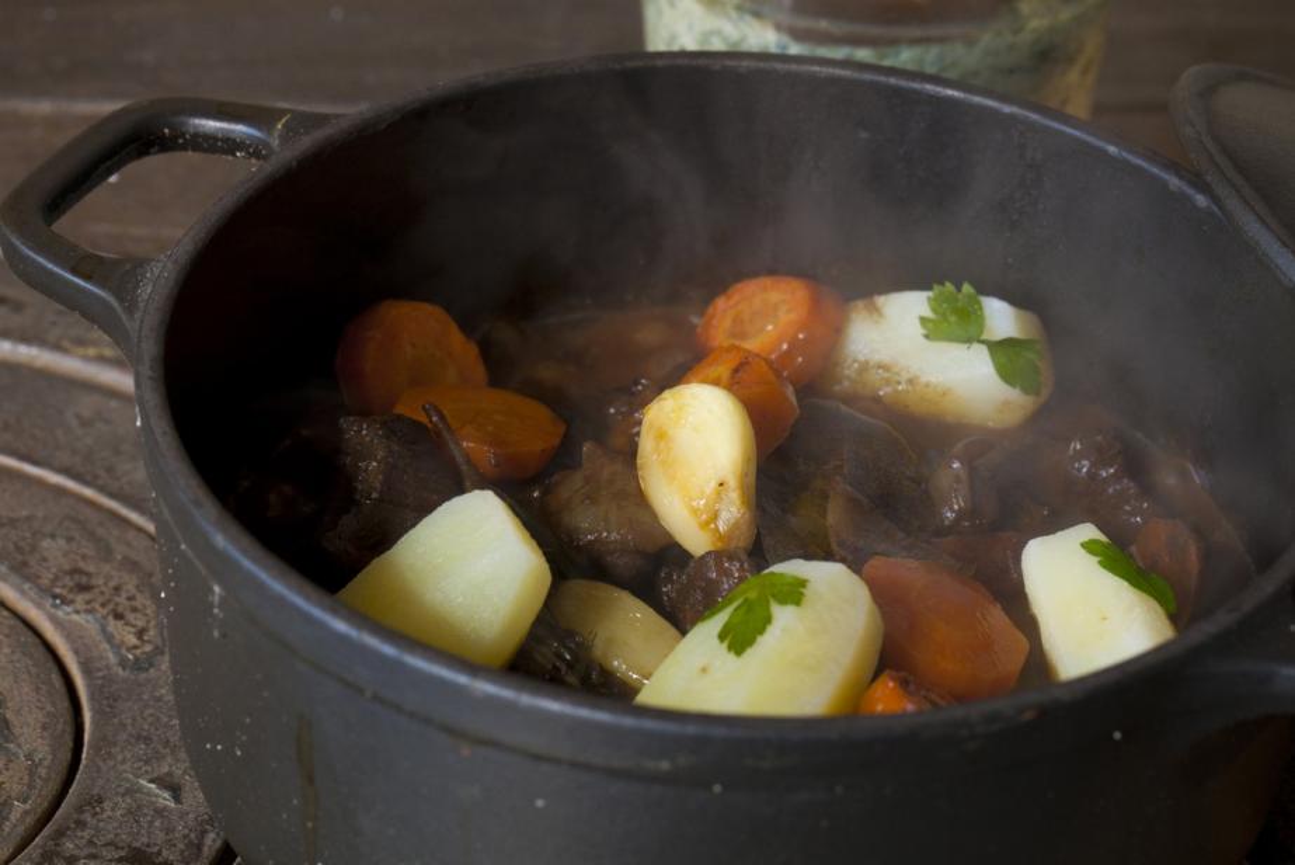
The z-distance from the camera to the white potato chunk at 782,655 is 0.426 m.
